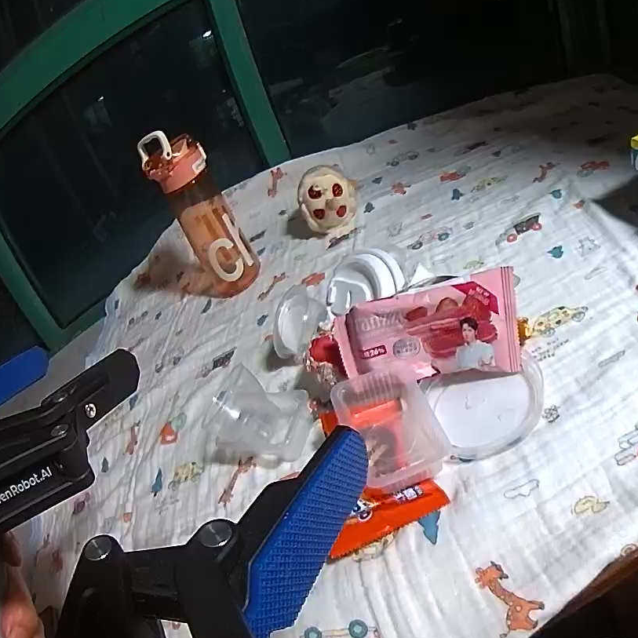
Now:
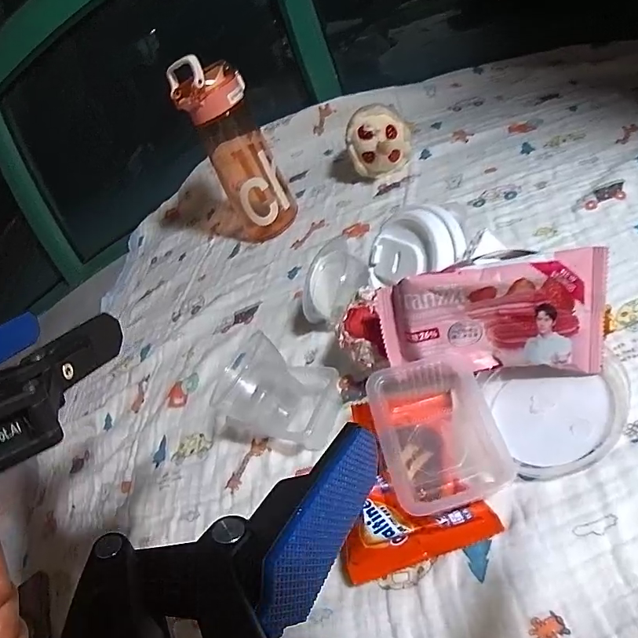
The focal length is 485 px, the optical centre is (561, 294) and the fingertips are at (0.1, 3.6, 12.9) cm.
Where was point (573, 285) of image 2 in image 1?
[487, 299]
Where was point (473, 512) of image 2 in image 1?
[423, 489]
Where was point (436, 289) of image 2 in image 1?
[379, 312]
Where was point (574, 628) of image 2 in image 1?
[510, 572]
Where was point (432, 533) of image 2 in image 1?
[391, 508]
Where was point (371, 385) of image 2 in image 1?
[335, 395]
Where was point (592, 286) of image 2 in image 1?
[503, 299]
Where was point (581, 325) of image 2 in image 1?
[498, 331]
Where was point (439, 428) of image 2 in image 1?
[392, 427]
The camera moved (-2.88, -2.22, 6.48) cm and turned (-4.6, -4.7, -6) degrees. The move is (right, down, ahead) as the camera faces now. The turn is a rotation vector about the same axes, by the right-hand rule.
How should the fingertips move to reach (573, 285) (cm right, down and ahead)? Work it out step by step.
In image 1: (487, 299)
Lens distortion: small
With the camera's turn undone = (487, 299) rotated by (4.6, 4.7, 6) degrees = (529, 255)
Parallax in x = 529 - 573 = -44 px
Pixels from centre = 529 - 561 = -32 px
Depth = (focal length * move right - pixels from centre * move ahead) / parallax = (485 * (-2.88) - (-32) * 6.48) / (-44) = (-1396.8 - (-207.36)) / (-44) = -1189.44 / (-44) = 27.0 cm
Right of the camera = (x - centre x) * depth / focal length = (573 - 561) * 27.0 / 485 = 0.7 cm
Down from the camera = (y - centre y) * depth / focal length = (285 - 294) * 27.0 / 485 = -0.5 cm
Offset = (right, down, depth) - fingertips = (0.7, -0.5, 27.0) - (0.1, 3.6, 12.9) = (0.6, -4.1, 14.1) cm
Between the fingers? no
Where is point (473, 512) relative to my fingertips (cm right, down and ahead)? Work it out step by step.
In image 1: (423, 489)
Lens distortion: large, but it mostly cancels out here
With the camera's turn undone = (423, 489) rotated by (4.6, 4.7, 6) degrees = (452, 429)
Parallax in y = 429 - 512 = -83 px
Pixels from centre = 429 - 294 = 135 px
Depth = (focal length * move down - pixels from centre * move ahead) / parallax = (485 * (-2.22) - 135 * 6.48) / (-83) = (-1076.7 - 874.8) / (-83) = -1951.5 / (-83) = 23.5 cm
Right of the camera: about -4.7 cm
Down from the camera: about 11.6 cm
Offset = (right, down, depth) - fingertips = (-4.7, 11.6, 23.5) - (0.1, 3.6, 12.9) = (-4.8, 8.0, 10.6) cm
Between the fingers? no
